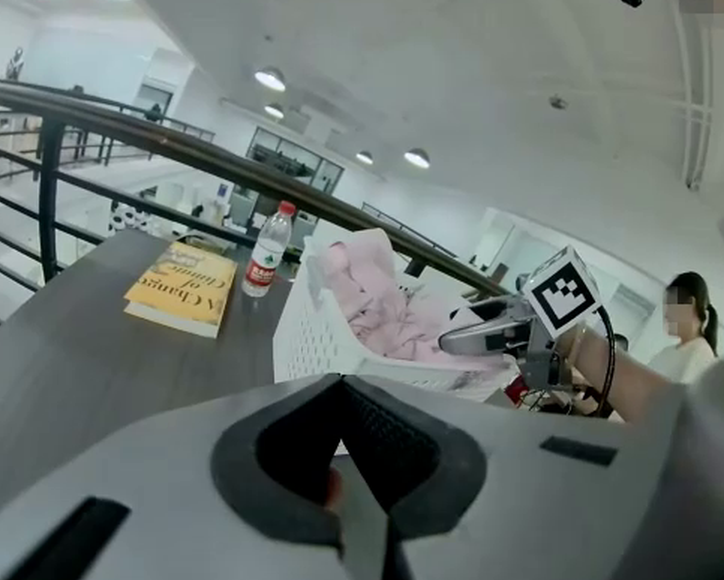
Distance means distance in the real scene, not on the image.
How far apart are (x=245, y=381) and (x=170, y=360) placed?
114 millimetres

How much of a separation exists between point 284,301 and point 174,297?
25.6 centimetres

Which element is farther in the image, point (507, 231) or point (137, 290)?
point (507, 231)

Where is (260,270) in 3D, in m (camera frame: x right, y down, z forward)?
(-0.221, -0.040, 0.459)

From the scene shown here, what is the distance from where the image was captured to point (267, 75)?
2269 mm

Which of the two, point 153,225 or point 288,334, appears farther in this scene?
point 153,225

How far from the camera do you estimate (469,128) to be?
3.233 metres

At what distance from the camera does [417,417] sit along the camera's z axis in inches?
2.95

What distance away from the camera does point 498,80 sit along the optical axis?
2.060 m

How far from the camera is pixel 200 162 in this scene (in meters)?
0.454

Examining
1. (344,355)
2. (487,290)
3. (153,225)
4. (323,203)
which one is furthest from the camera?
(153,225)

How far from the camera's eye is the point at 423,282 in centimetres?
49.6

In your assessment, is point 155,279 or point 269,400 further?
point 155,279

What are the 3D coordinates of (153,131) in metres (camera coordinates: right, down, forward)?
(-0.536, -0.403, 0.356)

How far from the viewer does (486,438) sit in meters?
0.061

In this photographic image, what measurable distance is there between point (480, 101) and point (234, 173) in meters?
3.927

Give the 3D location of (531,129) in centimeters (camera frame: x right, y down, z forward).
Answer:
(265.6, -233.5, 253.8)

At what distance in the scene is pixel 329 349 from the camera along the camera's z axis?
199mm

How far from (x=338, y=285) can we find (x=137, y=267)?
41.6cm

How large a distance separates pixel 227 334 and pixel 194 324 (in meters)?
0.063

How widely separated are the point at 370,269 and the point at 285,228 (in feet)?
0.688

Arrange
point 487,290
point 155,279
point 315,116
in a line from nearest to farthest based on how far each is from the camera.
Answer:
point 155,279 < point 487,290 < point 315,116

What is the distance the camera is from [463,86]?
2454 millimetres
